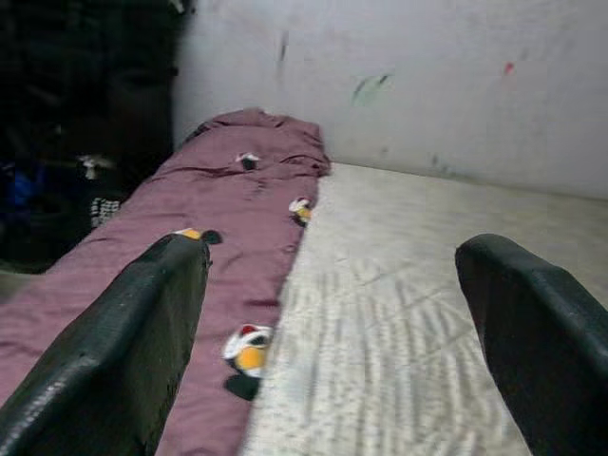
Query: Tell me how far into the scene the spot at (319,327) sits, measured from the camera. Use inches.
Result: It's 24.8 inches away.
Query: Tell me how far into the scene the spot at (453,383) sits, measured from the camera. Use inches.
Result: It's 22.1 inches away.
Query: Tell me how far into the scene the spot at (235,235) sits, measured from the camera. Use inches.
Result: It's 32.2 inches away.
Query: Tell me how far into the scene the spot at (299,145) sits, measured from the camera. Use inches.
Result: It's 47.8 inches away.
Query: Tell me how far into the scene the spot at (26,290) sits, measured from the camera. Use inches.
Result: It's 24.8 inches away.
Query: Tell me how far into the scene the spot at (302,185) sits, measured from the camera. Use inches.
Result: It's 42.0 inches away.
